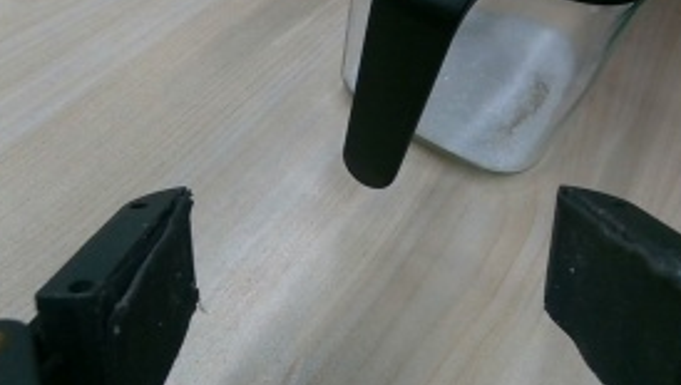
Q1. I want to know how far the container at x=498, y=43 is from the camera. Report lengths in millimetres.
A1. The camera is 136 millimetres from the container at x=498, y=43.

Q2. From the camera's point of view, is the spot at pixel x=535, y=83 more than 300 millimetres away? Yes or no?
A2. No.

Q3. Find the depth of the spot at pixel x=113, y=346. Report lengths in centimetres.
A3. 6.5 centimetres.

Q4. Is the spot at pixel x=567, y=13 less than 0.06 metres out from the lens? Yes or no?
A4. No.

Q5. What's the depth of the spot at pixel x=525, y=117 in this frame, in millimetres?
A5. The depth is 154 millimetres.

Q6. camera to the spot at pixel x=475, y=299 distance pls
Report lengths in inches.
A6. Approximately 5.9 inches.

